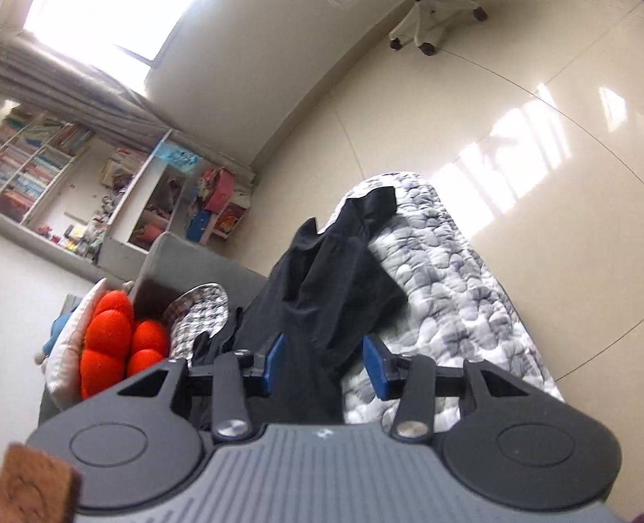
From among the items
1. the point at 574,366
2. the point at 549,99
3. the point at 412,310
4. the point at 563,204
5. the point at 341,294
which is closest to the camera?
the point at 412,310

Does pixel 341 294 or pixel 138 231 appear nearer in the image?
pixel 341 294

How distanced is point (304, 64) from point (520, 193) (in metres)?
1.63

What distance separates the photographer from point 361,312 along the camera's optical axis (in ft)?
0.71

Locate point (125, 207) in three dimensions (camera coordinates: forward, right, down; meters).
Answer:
(1.226, -0.935, -0.262)

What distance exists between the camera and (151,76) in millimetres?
1517

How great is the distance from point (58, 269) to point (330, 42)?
6.622 feet

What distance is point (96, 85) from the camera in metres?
1.28

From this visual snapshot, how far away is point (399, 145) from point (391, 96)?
13.77 inches

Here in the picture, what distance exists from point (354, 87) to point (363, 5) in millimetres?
602

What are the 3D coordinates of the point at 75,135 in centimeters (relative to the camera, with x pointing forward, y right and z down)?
(142.7, -165.8, -85.8)

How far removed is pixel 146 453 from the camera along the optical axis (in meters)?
0.04

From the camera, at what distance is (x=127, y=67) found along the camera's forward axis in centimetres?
141.8

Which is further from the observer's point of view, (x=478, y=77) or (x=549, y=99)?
(x=478, y=77)

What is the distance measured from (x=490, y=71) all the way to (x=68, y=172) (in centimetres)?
226.3

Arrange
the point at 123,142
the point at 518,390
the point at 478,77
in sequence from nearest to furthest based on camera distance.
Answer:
the point at 518,390, the point at 478,77, the point at 123,142

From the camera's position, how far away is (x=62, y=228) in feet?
4.20

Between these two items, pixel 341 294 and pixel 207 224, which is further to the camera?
pixel 207 224

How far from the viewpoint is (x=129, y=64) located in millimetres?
1403

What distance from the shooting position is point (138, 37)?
4.268 ft

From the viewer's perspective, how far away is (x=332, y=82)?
1738 millimetres

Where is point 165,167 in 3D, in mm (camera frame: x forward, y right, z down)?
(1575, -915, -557)

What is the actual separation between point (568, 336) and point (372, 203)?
0.43 metres
